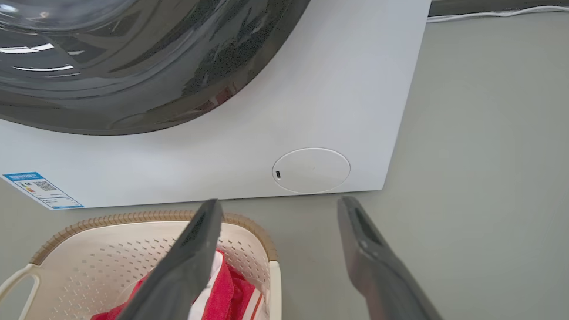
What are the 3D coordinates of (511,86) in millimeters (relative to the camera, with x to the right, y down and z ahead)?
(456, -148, 589)

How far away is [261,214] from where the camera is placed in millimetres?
463

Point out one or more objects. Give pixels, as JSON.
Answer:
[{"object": "white cable", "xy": [553, 8]}]

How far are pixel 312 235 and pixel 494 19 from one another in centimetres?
76.1

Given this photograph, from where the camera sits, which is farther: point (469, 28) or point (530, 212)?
point (469, 28)

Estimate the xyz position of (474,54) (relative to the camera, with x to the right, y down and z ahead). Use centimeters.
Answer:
(43.1, -24.0, 66.9)

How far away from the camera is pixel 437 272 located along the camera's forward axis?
378 millimetres

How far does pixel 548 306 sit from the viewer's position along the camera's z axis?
0.335 meters

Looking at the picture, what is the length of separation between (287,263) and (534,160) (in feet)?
1.429

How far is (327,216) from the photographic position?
0.449 metres

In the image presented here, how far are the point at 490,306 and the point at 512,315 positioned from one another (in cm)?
2.4

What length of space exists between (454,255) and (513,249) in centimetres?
8.0

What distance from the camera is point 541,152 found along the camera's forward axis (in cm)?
48.0

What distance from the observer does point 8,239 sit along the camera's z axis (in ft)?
1.591

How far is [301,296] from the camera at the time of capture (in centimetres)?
37.7

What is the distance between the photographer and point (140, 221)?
33.2 centimetres

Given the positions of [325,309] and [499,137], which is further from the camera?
[499,137]

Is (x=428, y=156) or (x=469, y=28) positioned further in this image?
(x=469, y=28)
